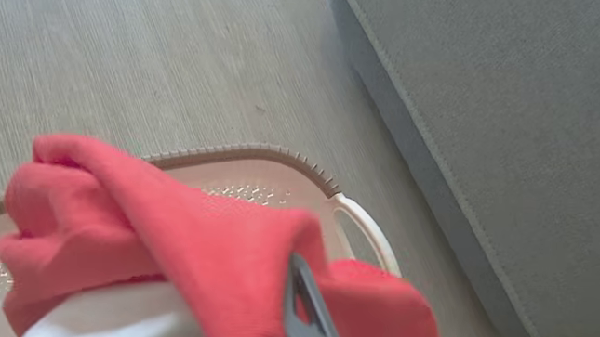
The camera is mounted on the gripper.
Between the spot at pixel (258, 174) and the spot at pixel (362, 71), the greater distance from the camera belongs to the spot at pixel (362, 71).
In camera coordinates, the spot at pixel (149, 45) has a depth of 20.1 inches.
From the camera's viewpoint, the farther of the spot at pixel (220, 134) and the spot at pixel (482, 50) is the spot at pixel (220, 134).
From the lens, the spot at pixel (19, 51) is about 18.0 inches away.
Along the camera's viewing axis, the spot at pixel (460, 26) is 15.1 inches out.
